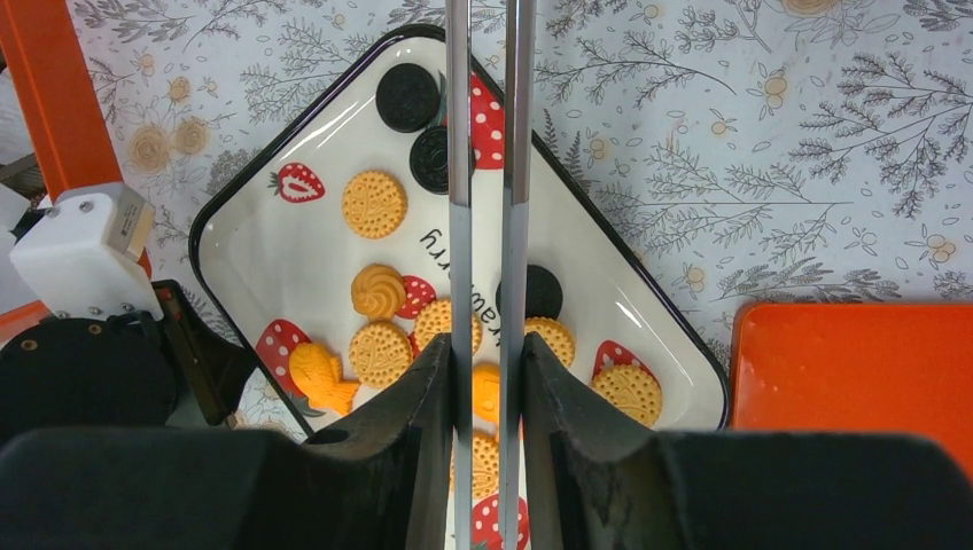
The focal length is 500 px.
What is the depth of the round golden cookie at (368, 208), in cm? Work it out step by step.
Physical span ~ 4.8 cm
Edge pixels: (350, 227), (397, 181)
Span in the image = sqrt((397 - 350)**2 + (227 - 181)**2) = 66 px
Distance from the camera = focal length * physical span / span in the image = 500 * 4.8 / 66 = 36.4 cm
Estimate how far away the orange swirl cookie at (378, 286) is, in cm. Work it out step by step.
Physical span ~ 3.9 cm
Edge pixels: (378, 265), (378, 319)
Span in the image = 319 - 265 = 54 px
Distance from the camera = focal length * physical span / span in the image = 500 * 3.9 / 54 = 36.1 cm
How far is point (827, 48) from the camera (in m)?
0.309
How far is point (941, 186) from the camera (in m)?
0.302
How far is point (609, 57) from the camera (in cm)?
33.3
